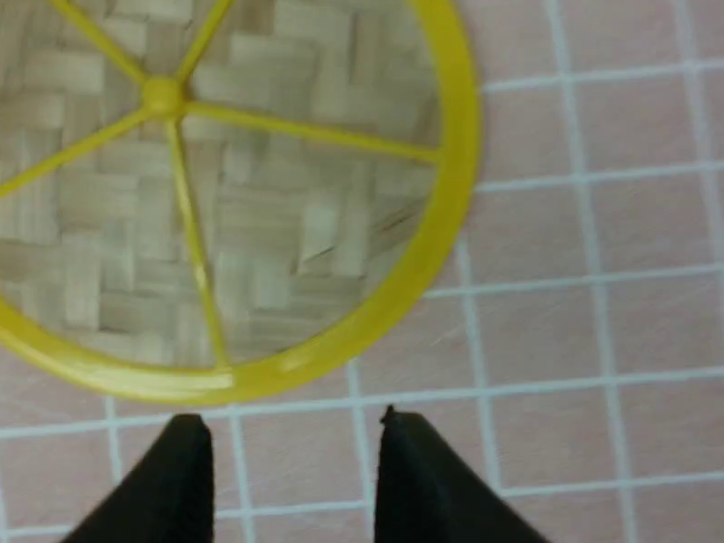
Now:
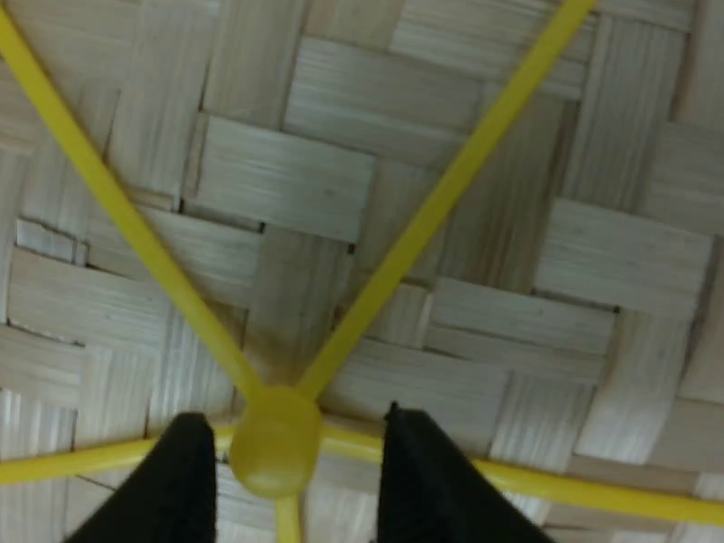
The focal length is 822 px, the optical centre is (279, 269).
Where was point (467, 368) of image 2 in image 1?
[252, 69]
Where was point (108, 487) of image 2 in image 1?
[79, 169]
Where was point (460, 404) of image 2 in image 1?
[252, 87]
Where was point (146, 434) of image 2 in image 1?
[99, 131]
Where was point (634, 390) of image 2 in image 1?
[332, 75]
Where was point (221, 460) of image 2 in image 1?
[138, 136]
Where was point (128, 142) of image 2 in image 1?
out of view
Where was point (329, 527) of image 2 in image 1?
[197, 167]
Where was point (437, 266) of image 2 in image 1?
[231, 22]
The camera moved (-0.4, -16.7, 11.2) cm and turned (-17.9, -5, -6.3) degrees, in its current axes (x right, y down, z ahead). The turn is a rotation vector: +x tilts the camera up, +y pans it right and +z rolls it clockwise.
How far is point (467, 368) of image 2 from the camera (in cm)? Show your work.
Match in image 1: (252, 69)
Lens distortion: small
Corrected for the turn = (252, 69) rotated by (17.9, 5, 6.3) degrees = (366, -235)
Parallax in y = -235 - 368 = -603 px
Pixels from centre = -235 - 269 = -504 px
Depth = (focal length * move down - pixels from centre * move ahead) / parallax = (822 * (-16.7) - (-504) * 11.2) / (-603) = (-13727.4 - (-5644.8)) / (-603) = -8082.6 / (-603) = 13.4 cm
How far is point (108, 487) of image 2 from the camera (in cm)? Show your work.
Match in image 1: (79, 169)
Lens distortion: small
Corrected for the turn = (79, 169) rotated by (17.9, 5, 6.3) degrees = (166, -127)
Parallax in y = -127 - 487 = -614 px
Pixels from centre = -127 - 269 = -396 px
Depth = (focal length * move down - pixels from centre * move ahead) / parallax = (822 * (-16.7) - (-396) * 11.2) / (-614) = (-13727.4 - (-4435.2)) / (-614) = -9292.2 / (-614) = 15.1 cm
